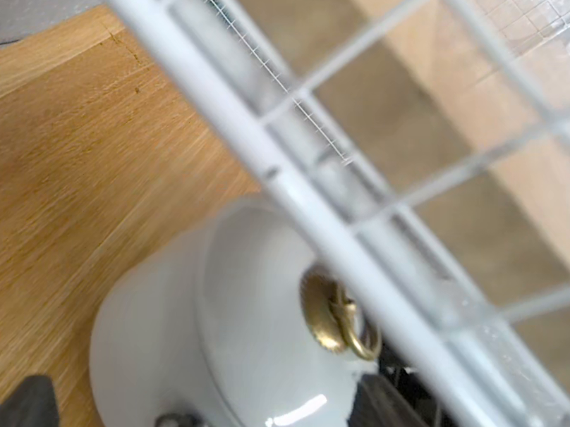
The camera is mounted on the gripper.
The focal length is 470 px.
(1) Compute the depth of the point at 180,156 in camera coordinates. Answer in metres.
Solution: 0.258
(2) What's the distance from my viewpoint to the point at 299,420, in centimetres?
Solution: 14.0
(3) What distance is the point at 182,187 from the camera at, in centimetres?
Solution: 25.0
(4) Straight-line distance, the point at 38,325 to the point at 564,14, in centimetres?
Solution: 64.5
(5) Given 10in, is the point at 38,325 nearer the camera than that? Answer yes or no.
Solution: Yes
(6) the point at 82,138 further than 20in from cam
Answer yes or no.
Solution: No
